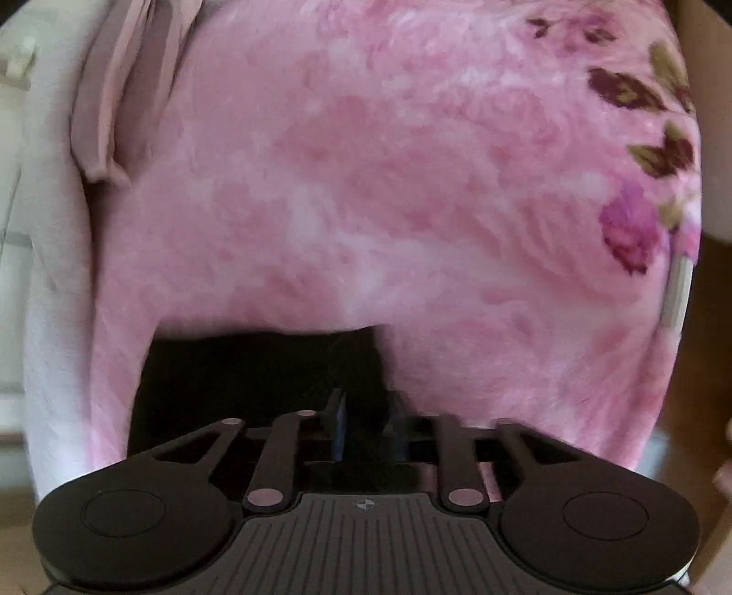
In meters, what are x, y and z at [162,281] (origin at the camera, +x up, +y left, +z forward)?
(0.051, 0.284, 0.412)

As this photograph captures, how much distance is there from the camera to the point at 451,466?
6.8 centimetres

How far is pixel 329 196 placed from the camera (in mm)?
287

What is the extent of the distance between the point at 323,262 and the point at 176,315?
0.238 metres

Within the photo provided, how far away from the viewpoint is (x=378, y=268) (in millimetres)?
262

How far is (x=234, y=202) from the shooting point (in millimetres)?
349

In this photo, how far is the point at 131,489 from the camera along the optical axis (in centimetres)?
5.0

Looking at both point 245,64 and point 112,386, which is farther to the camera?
point 112,386

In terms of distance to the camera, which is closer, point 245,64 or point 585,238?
point 585,238

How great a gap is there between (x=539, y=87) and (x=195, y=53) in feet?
2.020

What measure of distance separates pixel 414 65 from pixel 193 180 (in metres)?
0.317

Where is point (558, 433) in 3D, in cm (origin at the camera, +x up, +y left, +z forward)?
(-7.7, -12.8, 19.2)

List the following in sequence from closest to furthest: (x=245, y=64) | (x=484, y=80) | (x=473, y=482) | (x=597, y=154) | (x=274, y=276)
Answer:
1. (x=473, y=482)
2. (x=597, y=154)
3. (x=484, y=80)
4. (x=274, y=276)
5. (x=245, y=64)

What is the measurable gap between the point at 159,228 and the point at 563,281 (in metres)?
0.503

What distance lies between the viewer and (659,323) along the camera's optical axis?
166 mm

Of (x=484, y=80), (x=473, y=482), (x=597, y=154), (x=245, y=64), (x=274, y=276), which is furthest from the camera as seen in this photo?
(x=245, y=64)

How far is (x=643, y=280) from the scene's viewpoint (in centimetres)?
17.0

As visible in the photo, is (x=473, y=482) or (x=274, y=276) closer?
(x=473, y=482)

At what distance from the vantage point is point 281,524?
0.050 m

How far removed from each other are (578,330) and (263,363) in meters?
0.231

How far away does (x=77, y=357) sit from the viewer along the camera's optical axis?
20.44 inches

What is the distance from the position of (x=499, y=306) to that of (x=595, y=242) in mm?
82

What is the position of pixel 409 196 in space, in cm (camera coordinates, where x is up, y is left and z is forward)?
(9.4, -3.3, 25.0)
